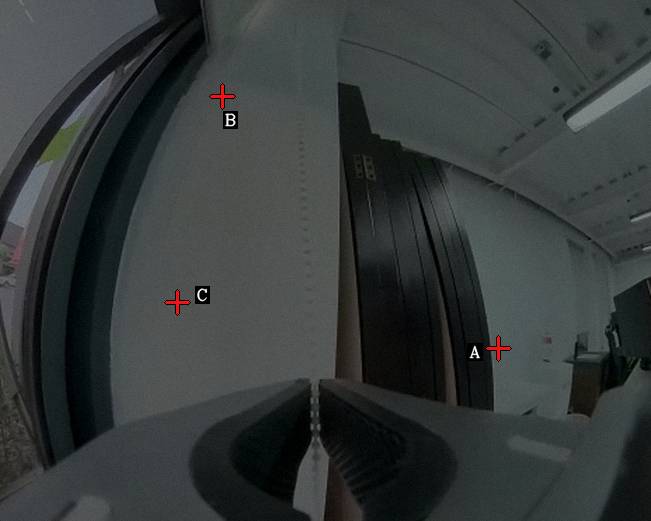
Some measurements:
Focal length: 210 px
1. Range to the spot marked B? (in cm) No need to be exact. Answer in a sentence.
It's 28 cm away.
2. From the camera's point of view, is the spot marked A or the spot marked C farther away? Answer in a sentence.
The spot marked A lies farther out.
